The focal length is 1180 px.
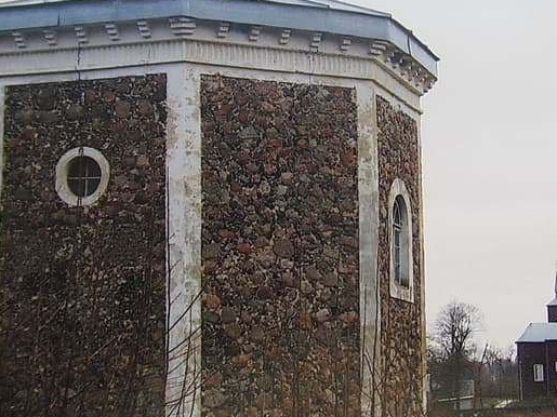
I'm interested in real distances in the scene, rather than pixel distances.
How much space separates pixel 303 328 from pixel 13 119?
4.31 m

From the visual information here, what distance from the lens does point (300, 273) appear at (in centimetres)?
1383

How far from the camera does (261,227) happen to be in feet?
45.1

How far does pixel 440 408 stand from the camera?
13.2 m

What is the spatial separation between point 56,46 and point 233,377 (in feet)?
14.7

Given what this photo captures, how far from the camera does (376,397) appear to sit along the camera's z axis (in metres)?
13.9

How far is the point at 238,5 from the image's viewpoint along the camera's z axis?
45.7ft

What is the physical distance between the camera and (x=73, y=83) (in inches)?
557

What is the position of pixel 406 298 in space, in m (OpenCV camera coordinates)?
(1.65, 1.17, 15.30)

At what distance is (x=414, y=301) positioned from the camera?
15.6 m

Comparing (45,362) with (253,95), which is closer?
(45,362)

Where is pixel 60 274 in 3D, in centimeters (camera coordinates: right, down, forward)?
(-255, 77, 1391)

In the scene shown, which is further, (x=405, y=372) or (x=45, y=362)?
(x=405, y=372)

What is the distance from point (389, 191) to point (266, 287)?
2253 millimetres

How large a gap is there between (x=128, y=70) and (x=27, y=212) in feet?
6.75

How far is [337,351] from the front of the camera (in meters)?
13.5

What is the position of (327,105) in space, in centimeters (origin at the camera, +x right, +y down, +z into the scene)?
(59, -125, 1427)

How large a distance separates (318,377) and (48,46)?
5.09m

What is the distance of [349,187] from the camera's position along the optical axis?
14.2m

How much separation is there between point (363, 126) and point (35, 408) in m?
7.54

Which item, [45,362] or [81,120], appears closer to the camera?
[45,362]
